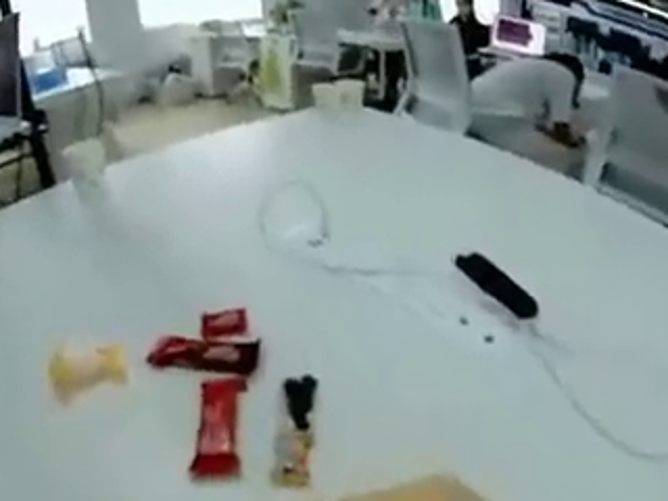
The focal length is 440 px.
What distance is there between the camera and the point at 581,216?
0.68m

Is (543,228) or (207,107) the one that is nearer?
(543,228)

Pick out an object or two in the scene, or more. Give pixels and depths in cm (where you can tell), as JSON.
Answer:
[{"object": "thin white cable", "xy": [577, 397]}, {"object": "yellow snack", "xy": [82, 366], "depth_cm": 31.8}, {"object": "black bar", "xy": [495, 284], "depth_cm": 45.7}]

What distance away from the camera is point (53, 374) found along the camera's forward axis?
310 millimetres

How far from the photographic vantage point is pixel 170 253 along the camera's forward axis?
0.50 m

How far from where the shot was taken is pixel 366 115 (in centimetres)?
107.0

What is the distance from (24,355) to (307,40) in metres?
3.72

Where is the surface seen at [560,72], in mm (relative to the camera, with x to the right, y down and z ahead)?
(1054, -835, 1724)

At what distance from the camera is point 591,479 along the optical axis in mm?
272

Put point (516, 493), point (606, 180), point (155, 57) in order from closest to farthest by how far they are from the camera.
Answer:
1. point (516, 493)
2. point (606, 180)
3. point (155, 57)

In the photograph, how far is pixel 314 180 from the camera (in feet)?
2.29

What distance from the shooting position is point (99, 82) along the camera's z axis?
6.520 feet

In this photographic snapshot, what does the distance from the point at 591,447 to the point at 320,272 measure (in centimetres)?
32.5

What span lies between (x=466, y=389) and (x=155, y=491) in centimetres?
25.7

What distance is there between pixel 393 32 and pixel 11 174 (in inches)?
146.59

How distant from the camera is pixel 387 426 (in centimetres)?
31.3

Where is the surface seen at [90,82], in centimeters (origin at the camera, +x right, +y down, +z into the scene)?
(-121.8, -93.4, 195.6)

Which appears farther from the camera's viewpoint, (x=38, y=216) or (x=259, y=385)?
(x=38, y=216)
